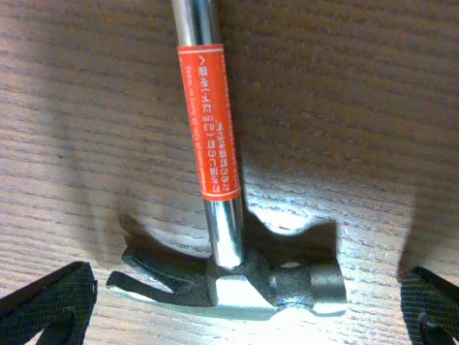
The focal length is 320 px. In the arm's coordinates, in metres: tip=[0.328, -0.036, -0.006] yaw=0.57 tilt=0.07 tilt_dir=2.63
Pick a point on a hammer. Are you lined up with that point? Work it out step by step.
Hammer: at (232, 286)
Spot straight below the gripper: (246, 282)
Error right in the image ≈ -0.003 m
Error up in the image ≈ 0.006 m
Image right, in the arm's axes = (cos(yaw), sin(yaw)) = (cos(0.57), sin(0.57)) = (0.842, 0.540)
Image up, in the arm's axes = (-sin(yaw), cos(yaw)) = (-0.540, 0.842)
Move = error right · image right + error up · image up = -0.003 · (0.842, 0.540) + 0.006 · (-0.540, 0.842) = (-0.006, 0.003) m
New position = tip + move = (0.328, -0.036) + (-0.006, 0.003) = (0.322, -0.033) m
Length of the move = √((-0.006)² + 0.003²) = 0.007 m
Lined up (within 0.02 m)? 0.007 < 0.02, so yes
